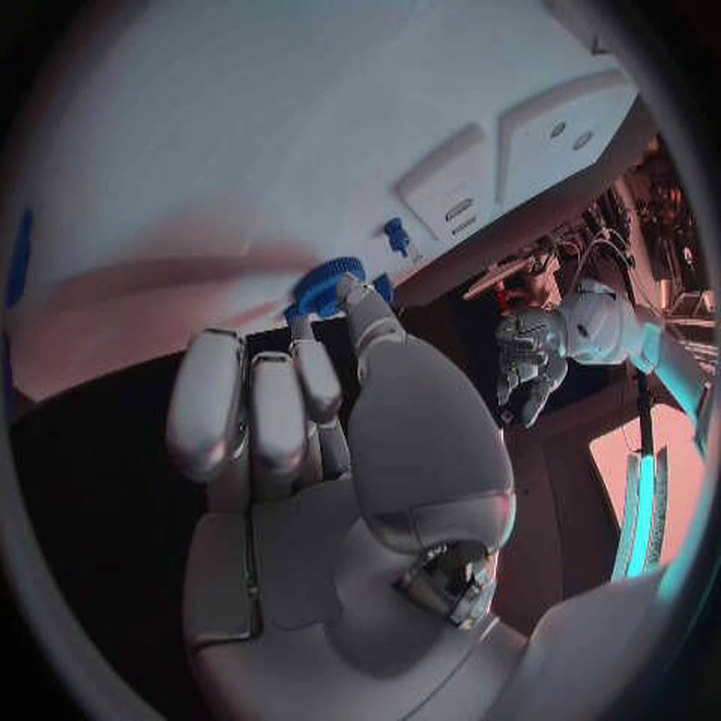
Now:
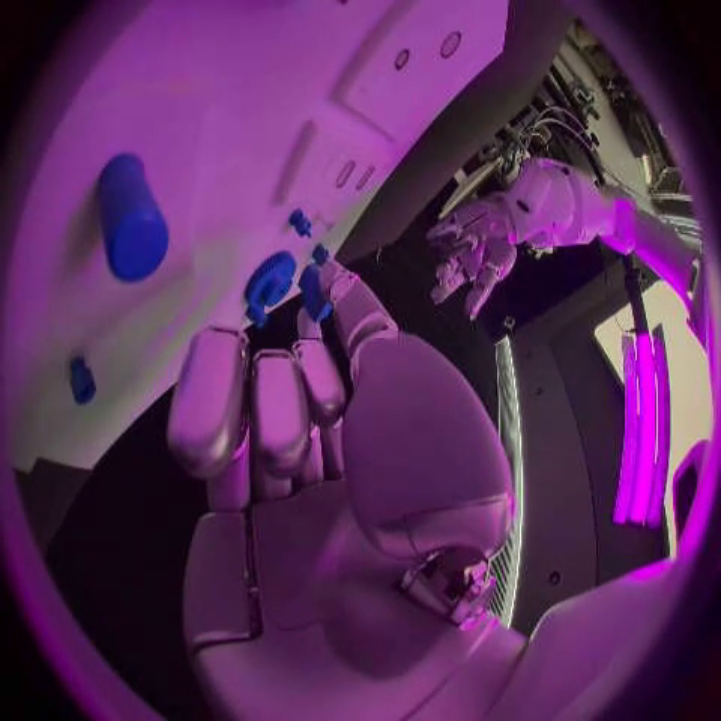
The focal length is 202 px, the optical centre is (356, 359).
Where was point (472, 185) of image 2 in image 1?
[500, 276]
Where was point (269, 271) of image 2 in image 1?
[335, 276]
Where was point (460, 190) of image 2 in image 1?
[488, 277]
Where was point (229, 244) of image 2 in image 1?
[321, 204]
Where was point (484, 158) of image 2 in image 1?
[518, 254]
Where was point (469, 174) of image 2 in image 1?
[501, 266]
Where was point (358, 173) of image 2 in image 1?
[464, 216]
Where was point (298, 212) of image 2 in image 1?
[396, 223]
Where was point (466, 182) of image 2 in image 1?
[496, 272]
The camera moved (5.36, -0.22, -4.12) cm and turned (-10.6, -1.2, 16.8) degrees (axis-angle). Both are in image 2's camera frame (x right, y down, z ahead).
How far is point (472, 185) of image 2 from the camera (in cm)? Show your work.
Match in image 1: (500, 276)
Lens distortion: too large to triangulate
Depth: about 105.2 cm
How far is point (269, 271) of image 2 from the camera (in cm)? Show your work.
Match in image 1: (335, 276)
Lens distortion: too large to triangulate
Depth: about 16.8 cm
